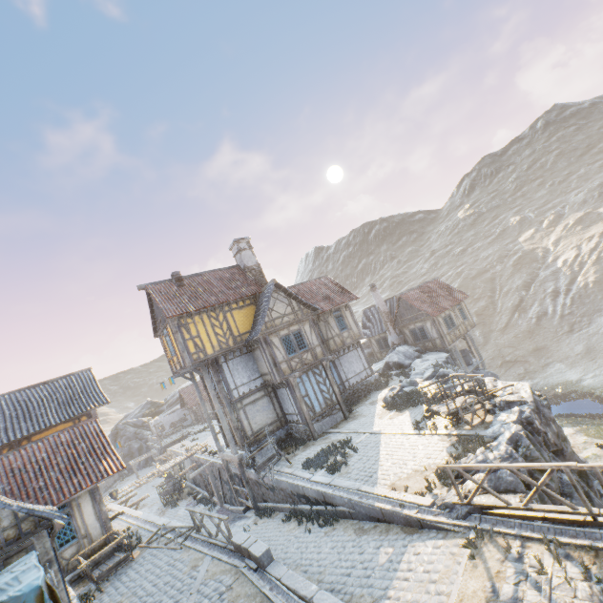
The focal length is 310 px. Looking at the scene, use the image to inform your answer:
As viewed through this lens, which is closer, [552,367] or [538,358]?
[552,367]

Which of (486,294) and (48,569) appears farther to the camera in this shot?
(486,294)

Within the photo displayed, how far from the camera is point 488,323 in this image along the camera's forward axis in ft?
162

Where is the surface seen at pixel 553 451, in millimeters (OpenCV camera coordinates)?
(8965, 5359, 10802)

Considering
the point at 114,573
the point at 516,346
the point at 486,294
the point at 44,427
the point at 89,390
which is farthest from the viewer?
the point at 486,294

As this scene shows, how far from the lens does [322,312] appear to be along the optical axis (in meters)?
22.4

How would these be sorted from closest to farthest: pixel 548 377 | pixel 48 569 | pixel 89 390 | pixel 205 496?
pixel 48 569, pixel 89 390, pixel 205 496, pixel 548 377

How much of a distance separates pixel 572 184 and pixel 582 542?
93306mm

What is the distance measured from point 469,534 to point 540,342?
1678 inches

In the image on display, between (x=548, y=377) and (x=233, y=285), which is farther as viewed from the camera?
(x=548, y=377)

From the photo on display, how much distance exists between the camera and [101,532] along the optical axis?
571 inches

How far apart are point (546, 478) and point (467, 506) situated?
2134 mm

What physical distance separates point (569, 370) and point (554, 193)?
2455 inches

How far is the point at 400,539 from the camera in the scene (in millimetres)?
8484

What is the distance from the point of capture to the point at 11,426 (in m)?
17.9

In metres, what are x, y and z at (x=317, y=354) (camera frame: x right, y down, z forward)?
(1.04, 3.55, 20.23)

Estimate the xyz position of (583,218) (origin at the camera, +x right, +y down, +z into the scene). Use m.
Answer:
(50.33, -14.65, 54.47)

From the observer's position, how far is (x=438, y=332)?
27.4 metres

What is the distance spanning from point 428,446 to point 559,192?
293 ft

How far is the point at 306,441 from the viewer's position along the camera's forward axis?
1837 centimetres

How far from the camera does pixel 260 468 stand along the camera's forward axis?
15.9 meters

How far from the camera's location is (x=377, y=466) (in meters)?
12.2

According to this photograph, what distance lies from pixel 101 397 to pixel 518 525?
2340cm
